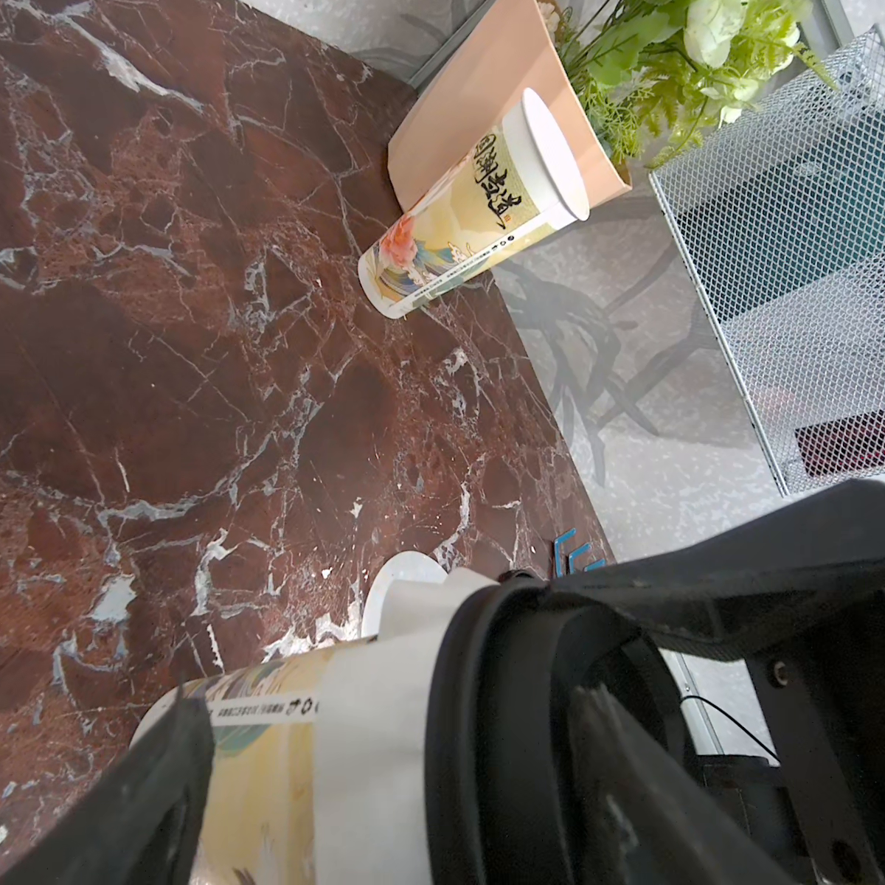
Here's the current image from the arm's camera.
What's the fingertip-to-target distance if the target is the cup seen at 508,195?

324 millimetres

